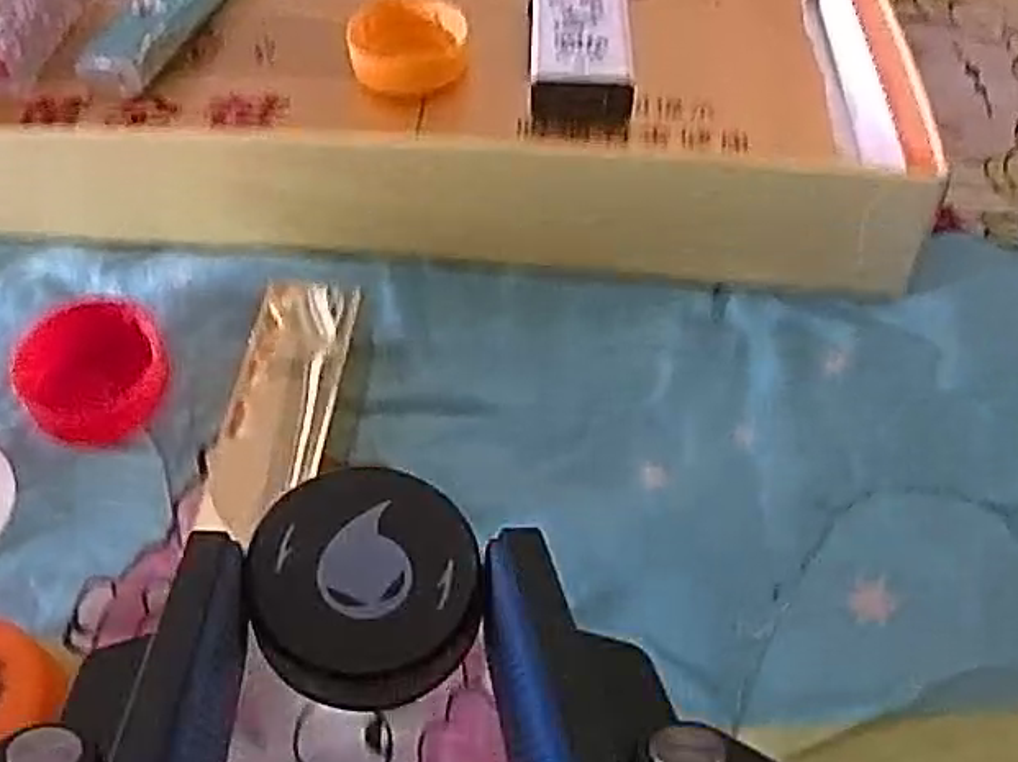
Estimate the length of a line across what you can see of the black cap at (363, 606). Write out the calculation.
Actual span ≈ 3.0 cm
Endpoints: (363, 467), (363, 710)
Span in pixels = 710 - 467 = 243 px
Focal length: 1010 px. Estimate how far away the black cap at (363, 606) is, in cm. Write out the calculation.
Depth = focal length · actual span / span in pixels = 1010 · 3.0 / 243 = 12.5 cm
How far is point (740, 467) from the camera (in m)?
0.169
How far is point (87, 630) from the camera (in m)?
0.161
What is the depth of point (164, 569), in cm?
16.8
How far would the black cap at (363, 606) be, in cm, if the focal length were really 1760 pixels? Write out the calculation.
Depth = focal length · actual span / span in pixels = 1760 · 3.0 / 243 = 21.7 cm
